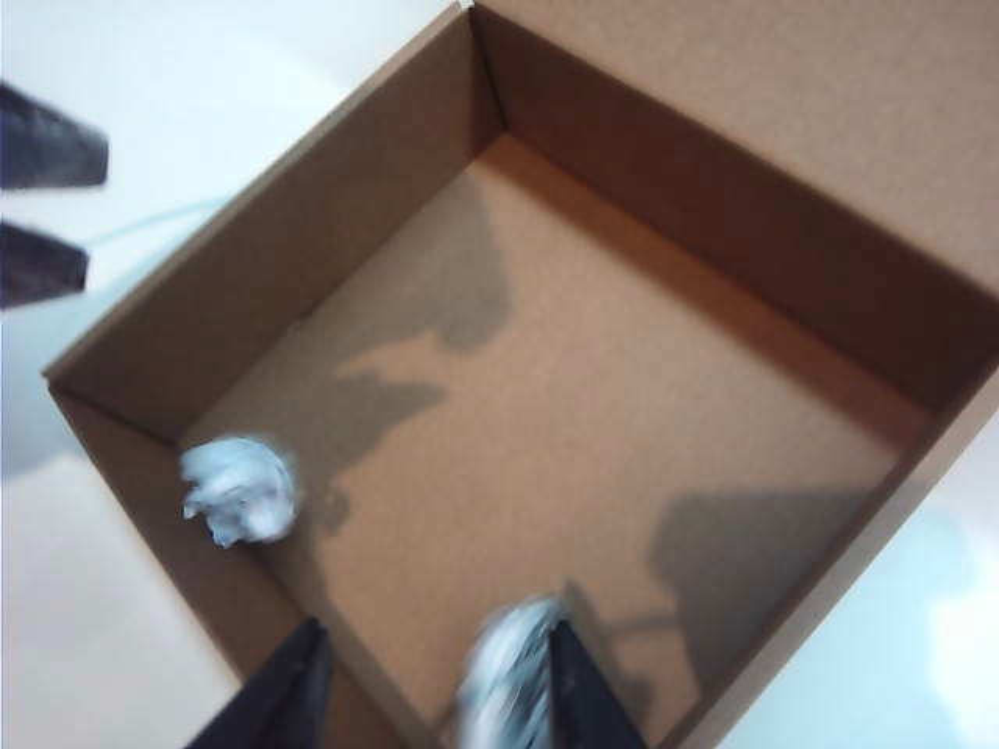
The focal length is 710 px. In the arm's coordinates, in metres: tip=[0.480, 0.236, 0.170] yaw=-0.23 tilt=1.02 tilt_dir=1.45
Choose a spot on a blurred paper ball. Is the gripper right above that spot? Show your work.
Blurred paper ball: at (508, 674)
Going straight down, the gripper lands at: (548, 688)
Offset right in the picture ≈ -0.010 m
Offset up in the picture ≈ 0.003 m
Picture right, in the arm's axes = (cos(yaw), sin(yaw)) = (cos(-0.23), sin(-0.23)) = (0.974, -0.228)
Picture up, in the arm's axes = (-sin(yaw), cos(yaw)) = (0.228, 0.974)
Move = offset right · picture right + offset up · picture up = -0.010 · (0.974, -0.228) + 0.003 · (0.228, 0.974) = (-0.009, 0.005) m
Goal = tip + move = (0.480, 0.236) + (-0.009, 0.005) = (0.471, 0.241) m
Length of the move = √((-0.009)² + 0.005²) = 0.010 m
Lined up (within 0.02 m)? 0.010 < 0.02, so yes
